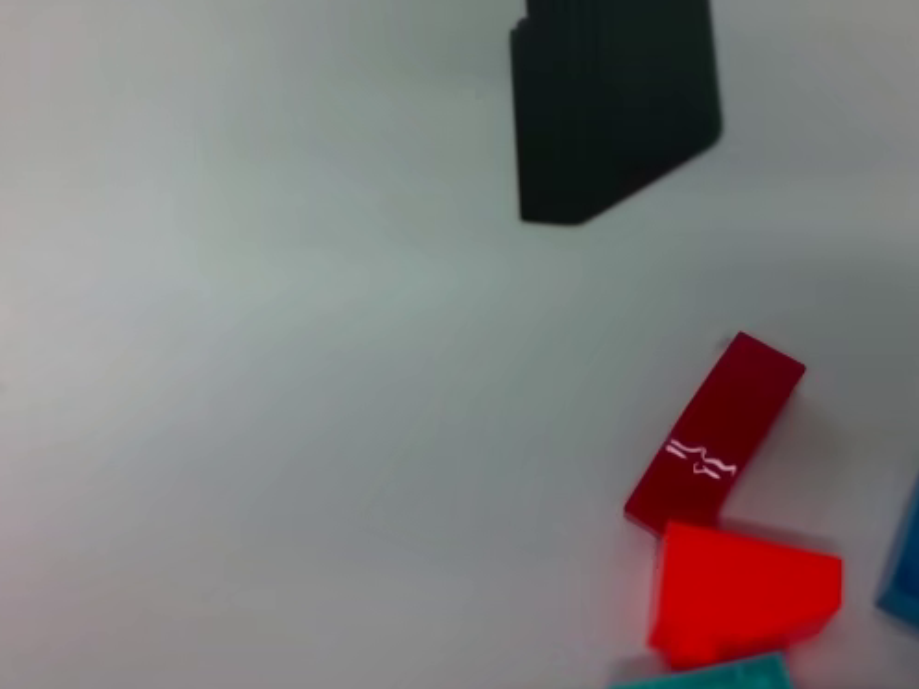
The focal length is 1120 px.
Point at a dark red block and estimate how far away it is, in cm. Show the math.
Pixel: (712, 433)
Opposite edges: (678, 419), (749, 461)
Size in the image = sqrt((749 - 678)**2 + (461 - 419)**2) = 82 px
True size ~ 1.6 cm
Distance from the camera = focal length * true size / size in the image = 1120 * 1.6 / 82 = 21.9 cm
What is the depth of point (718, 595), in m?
0.20
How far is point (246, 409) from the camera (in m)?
0.24
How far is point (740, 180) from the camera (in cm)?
27.4
